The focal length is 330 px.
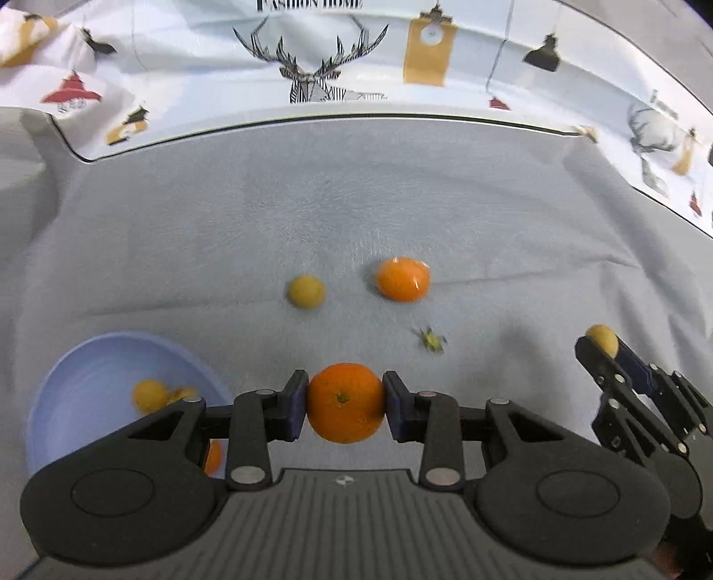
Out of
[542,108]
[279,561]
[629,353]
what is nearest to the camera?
[279,561]

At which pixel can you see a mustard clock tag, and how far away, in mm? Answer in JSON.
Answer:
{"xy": [429, 49], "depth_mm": 329}

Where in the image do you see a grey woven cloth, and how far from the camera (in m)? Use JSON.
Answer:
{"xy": [312, 214], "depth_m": 0.278}

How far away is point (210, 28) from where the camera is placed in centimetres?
27.5

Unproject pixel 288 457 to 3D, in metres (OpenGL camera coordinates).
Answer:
(-0.041, -0.109, -0.208)

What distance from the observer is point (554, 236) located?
30.1cm

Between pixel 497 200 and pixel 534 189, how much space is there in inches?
2.52

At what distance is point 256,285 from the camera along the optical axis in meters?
0.25

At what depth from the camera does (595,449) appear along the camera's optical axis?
5.7 centimetres

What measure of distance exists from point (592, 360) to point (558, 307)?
0.393ft

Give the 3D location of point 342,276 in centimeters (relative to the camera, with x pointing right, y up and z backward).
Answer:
(-0.4, 1.7, -26.2)

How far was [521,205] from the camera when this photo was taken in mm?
309

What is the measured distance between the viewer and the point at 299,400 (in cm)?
11.3

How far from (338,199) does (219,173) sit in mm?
118

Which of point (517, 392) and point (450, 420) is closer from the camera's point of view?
point (450, 420)

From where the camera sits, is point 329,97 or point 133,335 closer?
point 133,335

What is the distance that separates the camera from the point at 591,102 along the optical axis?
0.35 m

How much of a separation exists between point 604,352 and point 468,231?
0.17m

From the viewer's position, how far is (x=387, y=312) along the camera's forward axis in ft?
0.84

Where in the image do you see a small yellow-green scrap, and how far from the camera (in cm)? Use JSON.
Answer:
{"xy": [430, 340], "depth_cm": 25.0}
